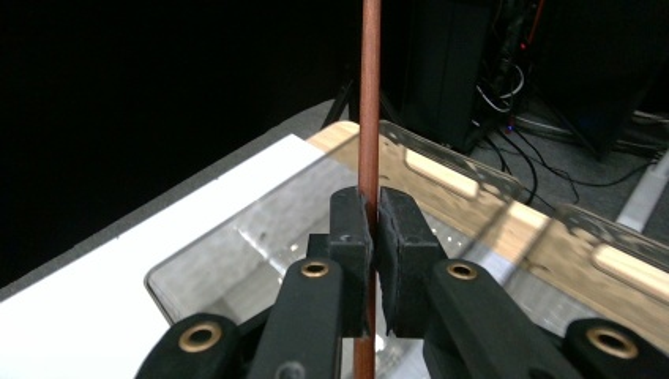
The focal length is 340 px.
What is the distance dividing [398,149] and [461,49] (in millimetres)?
957

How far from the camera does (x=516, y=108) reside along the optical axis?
1.518m

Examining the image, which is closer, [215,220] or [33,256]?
[215,220]

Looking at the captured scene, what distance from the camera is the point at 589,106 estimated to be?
49.88 inches

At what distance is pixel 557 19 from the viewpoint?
1379mm

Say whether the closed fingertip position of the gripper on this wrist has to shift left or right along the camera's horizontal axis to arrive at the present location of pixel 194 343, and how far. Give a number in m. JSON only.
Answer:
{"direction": "left", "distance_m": 0.030}

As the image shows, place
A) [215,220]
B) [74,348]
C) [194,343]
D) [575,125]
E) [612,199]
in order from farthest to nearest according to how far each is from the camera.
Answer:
[575,125] > [612,199] > [215,220] > [74,348] > [194,343]

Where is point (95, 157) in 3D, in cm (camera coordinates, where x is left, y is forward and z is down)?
(74.3, 106.0, -10.1)

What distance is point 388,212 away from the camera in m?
0.088

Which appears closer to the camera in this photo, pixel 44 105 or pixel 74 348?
pixel 74 348

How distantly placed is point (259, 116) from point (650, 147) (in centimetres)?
159.7

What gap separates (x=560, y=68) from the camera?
1.397m

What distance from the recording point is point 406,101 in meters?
1.428

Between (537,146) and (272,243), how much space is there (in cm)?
153.8

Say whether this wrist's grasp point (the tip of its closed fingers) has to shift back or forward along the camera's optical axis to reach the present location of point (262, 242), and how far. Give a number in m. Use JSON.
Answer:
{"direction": "forward", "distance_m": 0.207}

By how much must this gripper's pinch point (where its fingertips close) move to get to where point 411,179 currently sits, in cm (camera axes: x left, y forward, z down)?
(-7.5, 26.4, -1.8)

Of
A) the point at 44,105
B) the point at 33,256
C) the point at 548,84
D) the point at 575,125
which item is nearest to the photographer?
the point at 44,105

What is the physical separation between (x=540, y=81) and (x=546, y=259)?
157.0 centimetres

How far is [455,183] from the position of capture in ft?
1.120

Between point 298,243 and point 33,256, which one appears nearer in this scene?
point 298,243

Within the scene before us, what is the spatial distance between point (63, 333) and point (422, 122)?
1.348 metres

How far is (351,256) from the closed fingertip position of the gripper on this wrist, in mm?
41

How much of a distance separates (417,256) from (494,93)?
152.7cm

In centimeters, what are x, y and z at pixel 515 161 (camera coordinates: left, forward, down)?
(-76.6, 144.7, -11.7)

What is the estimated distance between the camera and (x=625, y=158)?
4.612ft

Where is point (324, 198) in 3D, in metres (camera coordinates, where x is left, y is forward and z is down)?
(0.010, 0.357, 0.009)

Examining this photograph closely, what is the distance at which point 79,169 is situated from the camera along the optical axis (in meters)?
1.046
